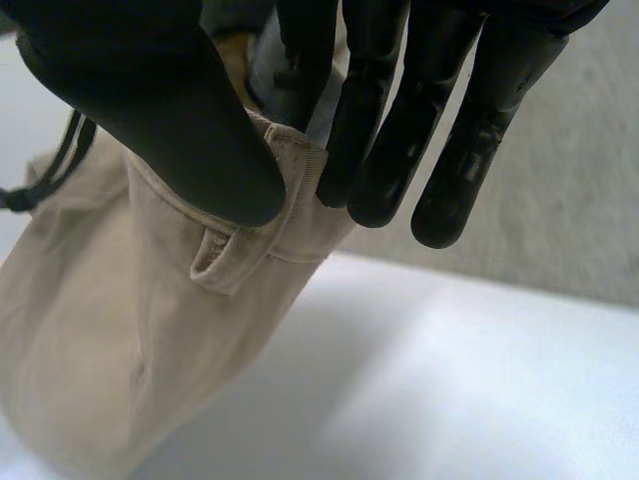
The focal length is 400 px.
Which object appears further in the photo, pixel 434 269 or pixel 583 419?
pixel 434 269

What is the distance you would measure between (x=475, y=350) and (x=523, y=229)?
0.27 metres

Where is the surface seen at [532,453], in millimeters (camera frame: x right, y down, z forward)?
(211, 211, 379)

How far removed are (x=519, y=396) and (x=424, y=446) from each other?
0.13m

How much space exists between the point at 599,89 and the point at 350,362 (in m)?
0.55

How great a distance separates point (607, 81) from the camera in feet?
1.89

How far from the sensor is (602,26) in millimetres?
569

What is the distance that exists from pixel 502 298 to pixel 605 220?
0.20m

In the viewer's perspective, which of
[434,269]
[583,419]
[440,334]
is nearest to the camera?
[583,419]

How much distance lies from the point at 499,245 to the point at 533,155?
16.4 cm

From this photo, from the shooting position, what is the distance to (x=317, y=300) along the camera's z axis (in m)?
0.68

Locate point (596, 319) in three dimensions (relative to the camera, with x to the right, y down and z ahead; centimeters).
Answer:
(42.2, 12.4, 58.5)

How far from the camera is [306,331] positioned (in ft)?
1.96

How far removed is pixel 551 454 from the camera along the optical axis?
0.38m

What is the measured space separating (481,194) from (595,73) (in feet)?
0.79

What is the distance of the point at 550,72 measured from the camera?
24.23 inches

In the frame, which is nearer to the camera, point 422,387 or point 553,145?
point 422,387

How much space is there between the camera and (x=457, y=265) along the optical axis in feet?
2.50

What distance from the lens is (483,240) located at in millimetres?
723

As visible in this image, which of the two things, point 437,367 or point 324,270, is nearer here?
point 437,367

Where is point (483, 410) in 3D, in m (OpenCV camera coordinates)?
(0.185, 0.192, 0.431)

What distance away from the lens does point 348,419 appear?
442 millimetres

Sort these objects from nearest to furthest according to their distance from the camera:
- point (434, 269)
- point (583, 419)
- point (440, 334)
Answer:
point (583, 419)
point (440, 334)
point (434, 269)
